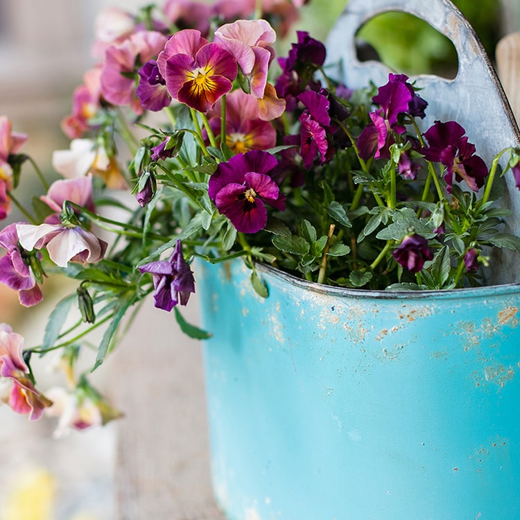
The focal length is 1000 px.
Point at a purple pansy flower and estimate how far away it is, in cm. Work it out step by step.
Location: (389, 116)
Opposite edges: (365, 159), (408, 78)
Apparent span = √((408 − 365)² + (159 − 78)²) = 92 px
Real span ≈ 4.8 cm
Distance = focal length × real span / apparent span = 1000 × 4.8 / 92 = 52.2 cm
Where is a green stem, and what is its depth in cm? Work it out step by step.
Location: (73, 338)
Opposite edges: (32, 351), (113, 316)
Apparent span = √((113 − 32)² + (351 − 316)²) = 88 px
Real span ≈ 5.3 cm
Distance = focal length × real span / apparent span = 1000 × 5.3 / 88 = 60.2 cm
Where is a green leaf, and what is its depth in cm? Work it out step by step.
Location: (113, 328)
Opposite edges: (92, 371), (132, 292)
Apparent span = √((132 − 92)² + (371 − 292)²) = 89 px
Real span ≈ 5.0 cm
Distance = focal length × real span / apparent span = 1000 × 5.0 / 89 = 56.2 cm
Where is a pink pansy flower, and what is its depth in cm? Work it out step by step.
Location: (62, 243)
Opposite edges: (18, 233), (104, 252)
Apparent span = √((104 − 18)² + (252 − 233)²) = 88 px
Real span ≈ 4.7 cm
Distance = focal length × real span / apparent span = 1000 × 4.7 / 88 = 53.4 cm
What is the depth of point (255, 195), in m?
0.52
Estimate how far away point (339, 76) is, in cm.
67.9
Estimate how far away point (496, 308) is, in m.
0.49
